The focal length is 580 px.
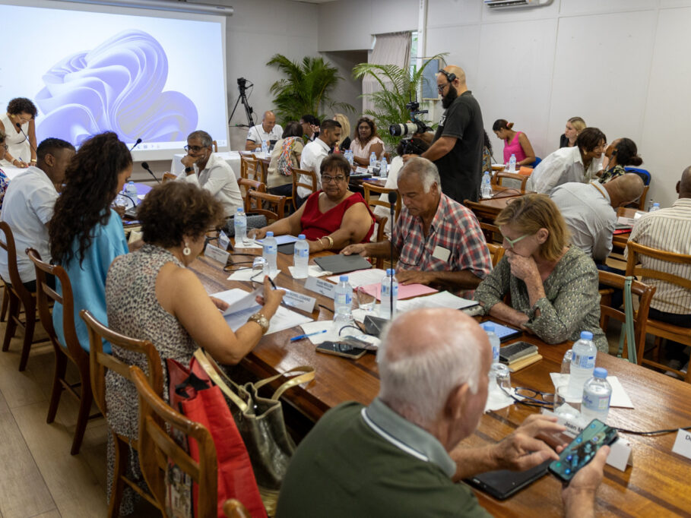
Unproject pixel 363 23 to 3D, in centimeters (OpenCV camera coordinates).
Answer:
(31, -406, 990)

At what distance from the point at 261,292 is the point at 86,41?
7438mm

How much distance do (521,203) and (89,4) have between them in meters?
7.84

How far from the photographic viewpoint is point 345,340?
190 centimetres

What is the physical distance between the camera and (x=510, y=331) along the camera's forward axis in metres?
2.00

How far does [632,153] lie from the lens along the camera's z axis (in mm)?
4461

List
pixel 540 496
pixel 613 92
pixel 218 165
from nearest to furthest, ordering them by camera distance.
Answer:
pixel 540 496 → pixel 218 165 → pixel 613 92

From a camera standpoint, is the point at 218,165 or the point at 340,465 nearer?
the point at 340,465

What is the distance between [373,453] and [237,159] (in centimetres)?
718

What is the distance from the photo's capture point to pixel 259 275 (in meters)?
2.72

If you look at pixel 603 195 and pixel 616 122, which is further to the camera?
pixel 616 122

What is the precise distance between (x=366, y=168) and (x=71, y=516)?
5315 millimetres

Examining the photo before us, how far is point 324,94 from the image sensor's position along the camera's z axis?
35.6 feet

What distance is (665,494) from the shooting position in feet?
3.93

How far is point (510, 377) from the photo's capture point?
1.70 m

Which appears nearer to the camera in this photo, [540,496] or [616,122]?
[540,496]

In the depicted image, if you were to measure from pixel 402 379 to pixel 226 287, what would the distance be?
5.73 feet

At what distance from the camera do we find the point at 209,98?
30.1 ft

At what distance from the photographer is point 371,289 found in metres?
2.42

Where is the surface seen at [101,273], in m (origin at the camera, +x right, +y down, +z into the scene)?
(-1.05, 0.06, 2.50)

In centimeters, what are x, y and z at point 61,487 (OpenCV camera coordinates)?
(-113, 91, 231)

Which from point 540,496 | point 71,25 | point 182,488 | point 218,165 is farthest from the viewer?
point 71,25

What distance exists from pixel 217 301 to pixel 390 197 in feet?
2.92
